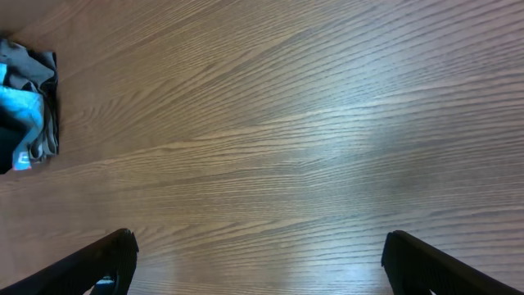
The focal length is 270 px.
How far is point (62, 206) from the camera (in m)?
0.689
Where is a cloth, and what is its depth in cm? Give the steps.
Pixel: (28, 66)
Endpoints: (28, 50), (29, 167)
Apparent size = √((29 - 28)² + (167 - 50)²) = 117 px
True size ≈ 27.3 cm
Distance from the camera = focal length · true size / apparent size = 270 · 27.3 / 117 = 63.0 cm
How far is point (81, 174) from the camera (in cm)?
64.3
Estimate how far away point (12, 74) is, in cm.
58.8
